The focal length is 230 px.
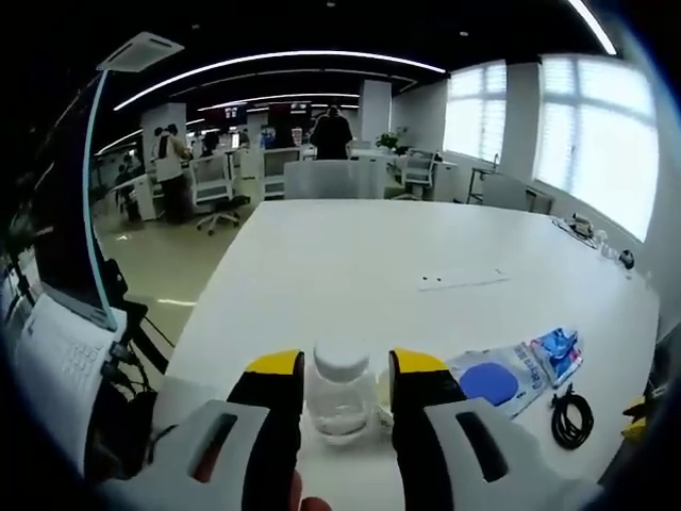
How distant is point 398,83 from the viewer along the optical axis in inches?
184.81

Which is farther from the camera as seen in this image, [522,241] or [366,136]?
[366,136]

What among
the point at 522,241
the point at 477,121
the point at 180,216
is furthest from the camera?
the point at 477,121

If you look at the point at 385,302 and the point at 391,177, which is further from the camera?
the point at 391,177

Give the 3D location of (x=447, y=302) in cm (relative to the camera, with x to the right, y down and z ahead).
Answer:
(19.6, 9.6, 40.0)

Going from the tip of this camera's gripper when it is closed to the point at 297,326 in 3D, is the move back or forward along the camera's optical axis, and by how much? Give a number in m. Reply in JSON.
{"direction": "forward", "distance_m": 0.221}

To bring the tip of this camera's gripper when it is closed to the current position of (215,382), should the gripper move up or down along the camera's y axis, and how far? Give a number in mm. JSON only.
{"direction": "down", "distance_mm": 127}

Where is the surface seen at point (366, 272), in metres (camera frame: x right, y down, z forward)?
(0.043, 0.040, 0.485)

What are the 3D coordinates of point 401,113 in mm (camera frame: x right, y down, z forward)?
(1582, -4045, 5445)

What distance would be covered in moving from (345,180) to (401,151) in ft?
8.851

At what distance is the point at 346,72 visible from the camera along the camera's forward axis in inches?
163.71

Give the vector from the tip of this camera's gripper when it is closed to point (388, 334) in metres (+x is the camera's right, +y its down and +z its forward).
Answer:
(0.069, 0.078, 0.212)

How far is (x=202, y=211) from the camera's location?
8.858 ft

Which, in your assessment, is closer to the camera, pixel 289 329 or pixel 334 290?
pixel 289 329

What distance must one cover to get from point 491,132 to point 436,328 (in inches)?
143.55

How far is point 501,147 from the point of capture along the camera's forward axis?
236.1 centimetres

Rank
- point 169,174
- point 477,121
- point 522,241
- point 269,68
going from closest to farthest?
point 522,241 → point 169,174 → point 477,121 → point 269,68

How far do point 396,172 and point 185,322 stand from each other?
3.233 m

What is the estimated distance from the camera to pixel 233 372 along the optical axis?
0.255 m

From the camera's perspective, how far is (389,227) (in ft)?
2.314

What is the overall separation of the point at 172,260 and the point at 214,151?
1377 mm

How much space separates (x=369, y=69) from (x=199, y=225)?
4.887m

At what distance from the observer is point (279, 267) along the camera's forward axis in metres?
0.485

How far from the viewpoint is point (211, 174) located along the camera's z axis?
2.127 m

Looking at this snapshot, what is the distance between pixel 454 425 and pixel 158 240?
3295mm

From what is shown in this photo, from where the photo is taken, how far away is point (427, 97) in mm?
4078

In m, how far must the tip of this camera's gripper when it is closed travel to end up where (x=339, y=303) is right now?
0.274
